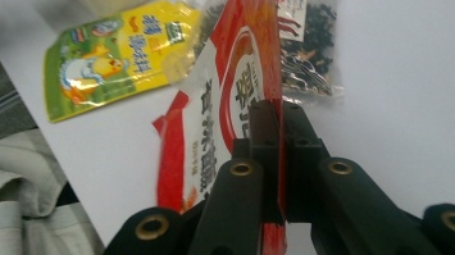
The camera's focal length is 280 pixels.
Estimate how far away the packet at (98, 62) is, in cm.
32.0
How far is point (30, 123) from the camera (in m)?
1.173
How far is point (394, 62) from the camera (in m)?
0.306
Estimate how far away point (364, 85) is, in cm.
29.1
